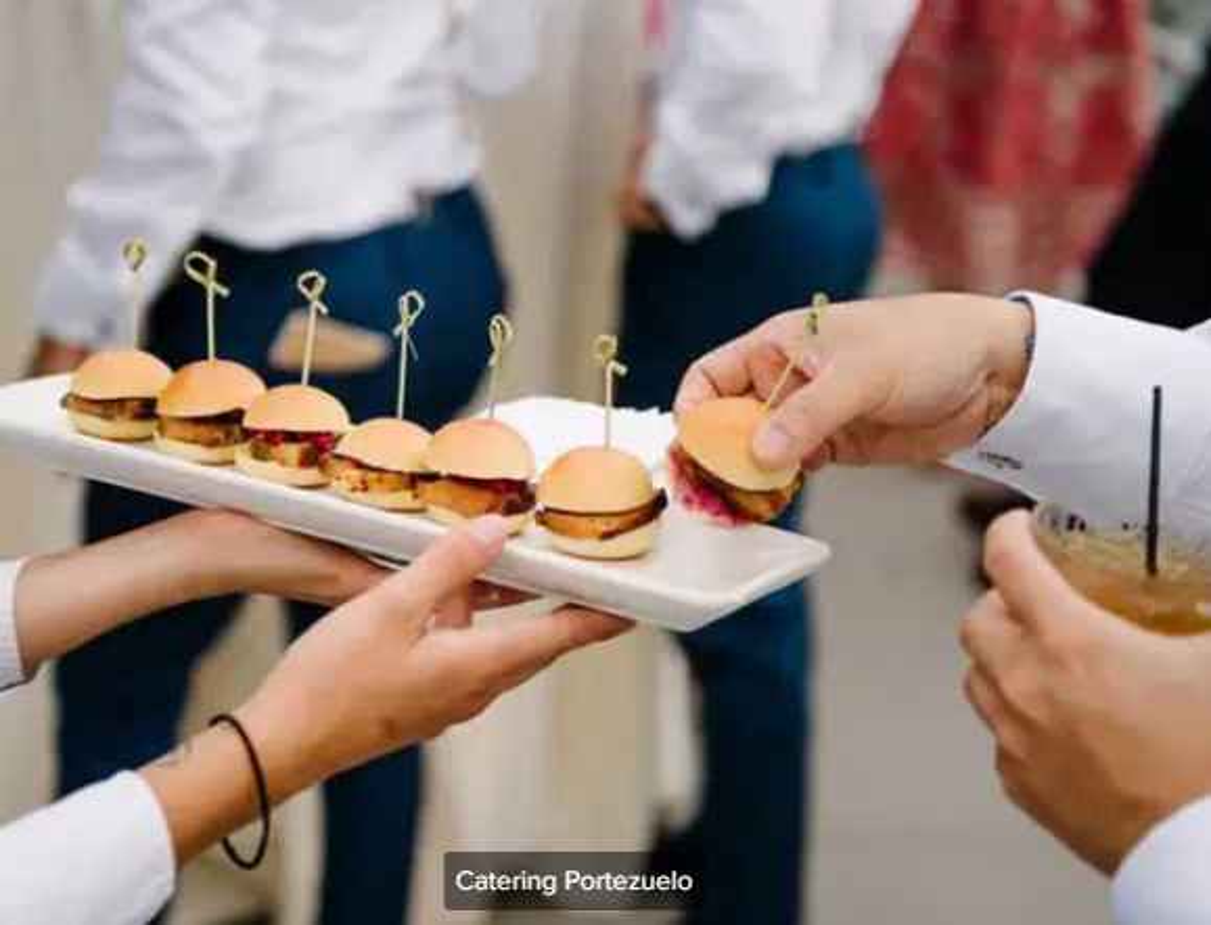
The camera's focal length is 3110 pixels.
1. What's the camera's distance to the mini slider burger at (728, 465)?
~1.24 m
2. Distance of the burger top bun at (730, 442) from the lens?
~1.25 m
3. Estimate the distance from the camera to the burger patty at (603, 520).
~1.21 m
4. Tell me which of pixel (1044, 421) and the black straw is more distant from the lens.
Pixel (1044, 421)
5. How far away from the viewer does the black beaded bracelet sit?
~1.16 m
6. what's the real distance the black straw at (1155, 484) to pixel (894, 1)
~0.67 m
